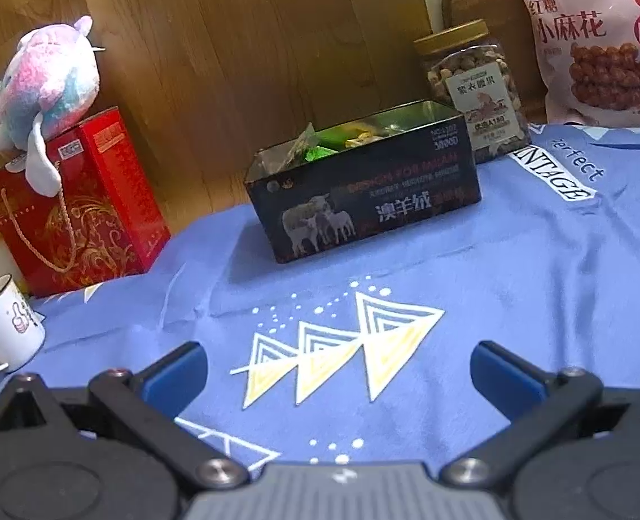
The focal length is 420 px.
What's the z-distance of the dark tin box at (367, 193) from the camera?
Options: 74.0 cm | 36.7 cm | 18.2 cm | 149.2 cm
36.7 cm

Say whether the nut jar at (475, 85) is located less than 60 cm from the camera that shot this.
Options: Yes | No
Yes

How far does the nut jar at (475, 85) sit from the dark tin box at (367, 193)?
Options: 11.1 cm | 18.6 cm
18.6 cm

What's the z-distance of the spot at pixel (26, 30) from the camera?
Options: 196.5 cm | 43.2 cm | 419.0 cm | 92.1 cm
43.2 cm

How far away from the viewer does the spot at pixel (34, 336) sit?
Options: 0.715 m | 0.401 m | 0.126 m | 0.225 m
0.401 m

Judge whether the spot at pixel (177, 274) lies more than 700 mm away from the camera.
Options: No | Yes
No

